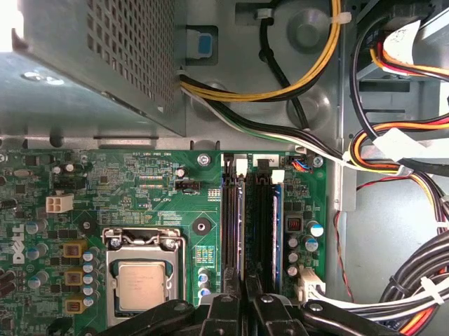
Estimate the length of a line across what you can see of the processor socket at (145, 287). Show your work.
Physical size ≈ 3.1 cm
Opposite edges: (116, 287), (165, 287)
Size in the image = 165 - 116 = 49 px
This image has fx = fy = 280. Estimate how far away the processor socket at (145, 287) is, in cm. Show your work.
Depth = focal length * physical size / size in the image = 280 * 3.1 / 49 = 17.7 cm
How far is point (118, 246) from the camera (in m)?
0.177
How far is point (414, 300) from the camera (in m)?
0.126
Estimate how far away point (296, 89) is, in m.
0.146
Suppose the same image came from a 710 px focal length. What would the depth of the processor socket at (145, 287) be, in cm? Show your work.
Depth = focal length * physical size / size in the image = 710 * 3.1 / 49 = 44.9 cm
